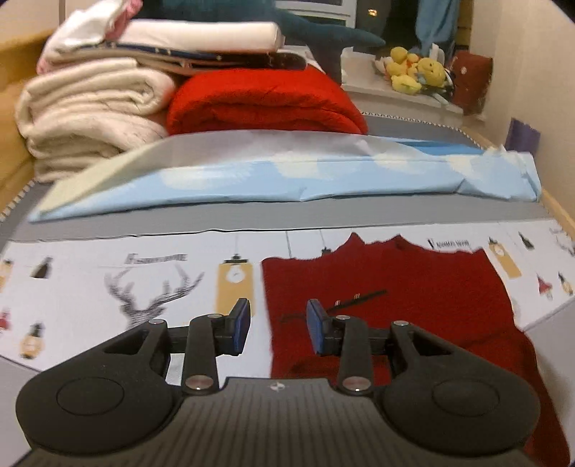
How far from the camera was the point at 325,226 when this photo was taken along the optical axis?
0.553m

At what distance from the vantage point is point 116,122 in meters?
0.605

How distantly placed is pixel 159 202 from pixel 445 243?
67.0 centimetres

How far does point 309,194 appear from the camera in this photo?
0.624 metres

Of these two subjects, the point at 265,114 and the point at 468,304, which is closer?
the point at 468,304

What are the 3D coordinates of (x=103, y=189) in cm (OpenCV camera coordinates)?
(-47.0, -13.9, 58.8)

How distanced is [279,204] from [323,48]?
590 millimetres

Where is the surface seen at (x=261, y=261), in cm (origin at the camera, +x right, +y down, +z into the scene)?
(-3.1, 3.3, 44.2)

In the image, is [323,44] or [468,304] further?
[323,44]

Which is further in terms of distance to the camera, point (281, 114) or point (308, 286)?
point (281, 114)

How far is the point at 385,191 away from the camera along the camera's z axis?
0.643m

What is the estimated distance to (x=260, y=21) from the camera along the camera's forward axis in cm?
62.9

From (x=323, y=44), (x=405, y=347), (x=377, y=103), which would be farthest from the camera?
(x=377, y=103)

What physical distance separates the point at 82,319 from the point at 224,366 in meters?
0.274

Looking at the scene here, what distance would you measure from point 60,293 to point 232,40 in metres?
0.765

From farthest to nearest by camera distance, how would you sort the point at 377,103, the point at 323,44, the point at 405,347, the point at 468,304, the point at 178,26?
the point at 377,103 > the point at 323,44 > the point at 178,26 > the point at 468,304 > the point at 405,347

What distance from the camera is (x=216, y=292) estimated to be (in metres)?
0.425

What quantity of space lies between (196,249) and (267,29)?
25.05 inches

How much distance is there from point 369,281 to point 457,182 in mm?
510

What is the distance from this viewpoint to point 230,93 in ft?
1.938

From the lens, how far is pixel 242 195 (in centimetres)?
60.8

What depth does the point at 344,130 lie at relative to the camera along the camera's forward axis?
705 mm

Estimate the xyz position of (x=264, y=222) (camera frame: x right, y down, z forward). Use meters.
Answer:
(-0.033, -0.040, 0.559)
